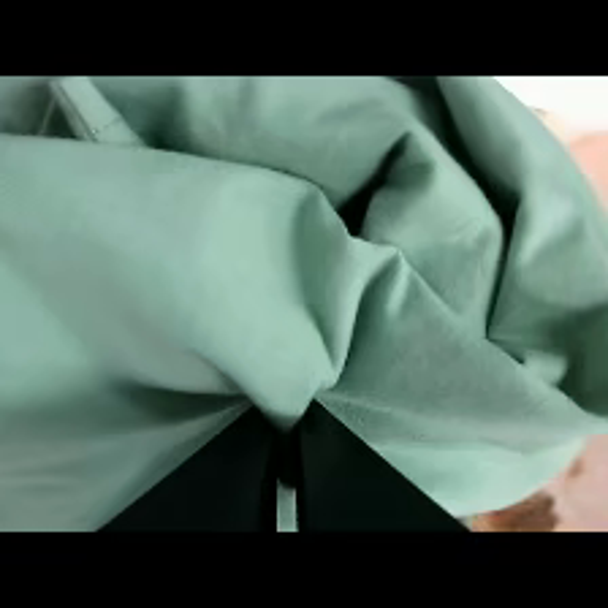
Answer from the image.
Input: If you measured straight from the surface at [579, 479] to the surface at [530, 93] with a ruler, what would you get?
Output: about 16.4 centimetres
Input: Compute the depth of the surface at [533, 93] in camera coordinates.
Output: about 22.2 centimetres
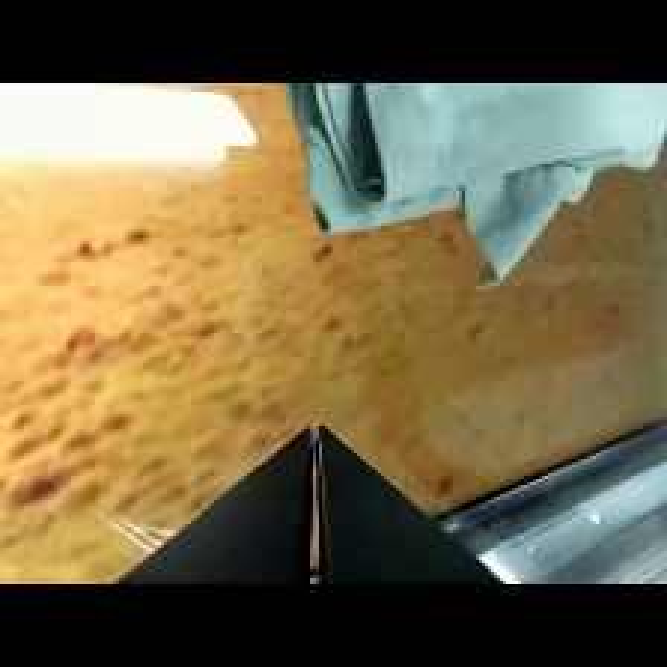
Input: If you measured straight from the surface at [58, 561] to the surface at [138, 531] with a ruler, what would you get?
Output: about 3.9 centimetres
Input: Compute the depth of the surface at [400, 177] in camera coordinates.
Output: about 36.9 centimetres
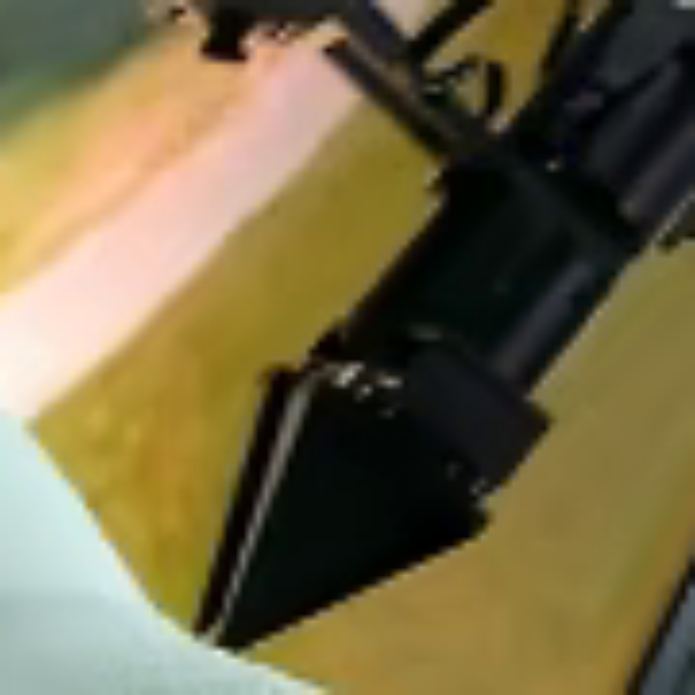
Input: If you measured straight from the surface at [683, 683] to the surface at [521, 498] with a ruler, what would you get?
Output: about 10.0 centimetres
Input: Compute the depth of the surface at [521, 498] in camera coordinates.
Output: about 68.8 centimetres
